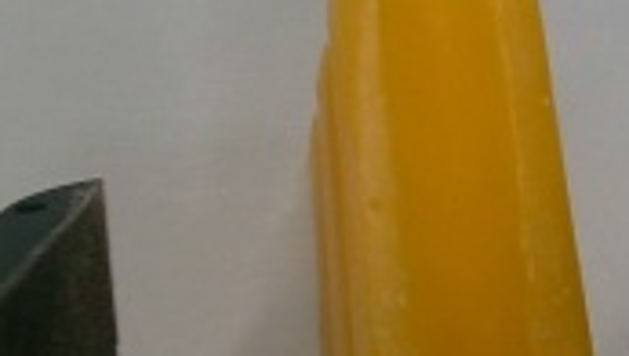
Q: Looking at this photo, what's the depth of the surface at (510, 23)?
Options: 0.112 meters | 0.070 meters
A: 0.112 meters
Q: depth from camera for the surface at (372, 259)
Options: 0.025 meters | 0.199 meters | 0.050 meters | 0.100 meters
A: 0.100 meters
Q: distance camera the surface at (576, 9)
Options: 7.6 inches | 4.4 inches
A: 7.6 inches
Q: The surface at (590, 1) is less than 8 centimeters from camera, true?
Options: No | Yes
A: No
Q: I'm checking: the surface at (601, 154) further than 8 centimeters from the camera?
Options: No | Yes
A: Yes
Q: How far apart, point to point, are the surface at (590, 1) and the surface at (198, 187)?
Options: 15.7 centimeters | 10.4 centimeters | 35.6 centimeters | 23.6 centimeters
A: 10.4 centimeters
